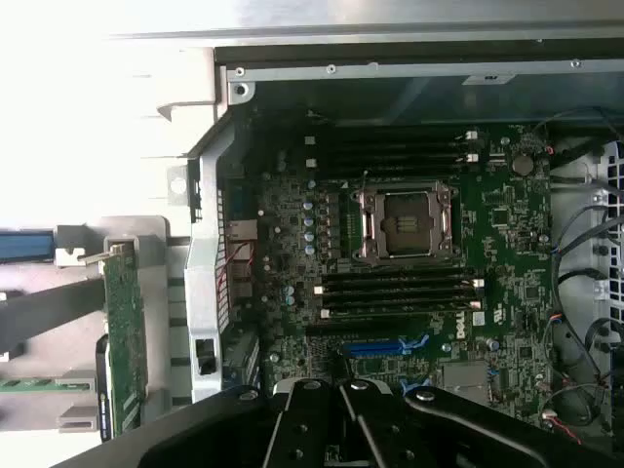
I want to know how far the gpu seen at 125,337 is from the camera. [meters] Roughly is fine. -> The gpu seen at 125,337 lies at roughly 0.32m from the camera.
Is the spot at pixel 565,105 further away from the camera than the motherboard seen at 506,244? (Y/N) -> N.
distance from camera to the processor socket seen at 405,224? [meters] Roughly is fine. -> The distance from the camera to the processor socket seen at 405,224 is 0.36m.
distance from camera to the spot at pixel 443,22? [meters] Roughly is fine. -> Relative to the camera, the spot at pixel 443,22 sits at a depth of 0.37m.
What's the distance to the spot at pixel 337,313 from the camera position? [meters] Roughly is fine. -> As far as I can tell, the spot at pixel 337,313 is 0.35m from the camera.
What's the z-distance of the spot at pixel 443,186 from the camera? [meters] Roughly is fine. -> The spot at pixel 443,186 lies at roughly 0.36m from the camera.
